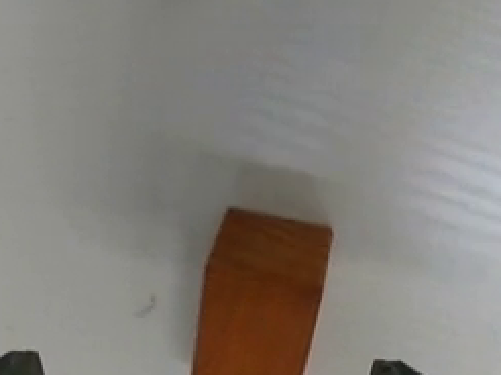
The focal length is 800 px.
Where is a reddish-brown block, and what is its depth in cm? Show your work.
Location: (267, 263)
Edge pixels: (201, 316), (310, 341)
Size in the image = √((310 - 201)² + (341 - 316)²) = 112 px
True size ≈ 2.9 cm
Distance from the camera = focal length × true size / size in the image = 800 × 2.9 / 112 = 20.7 cm
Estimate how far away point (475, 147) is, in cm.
19.6
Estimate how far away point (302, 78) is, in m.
0.195
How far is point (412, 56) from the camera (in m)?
0.187
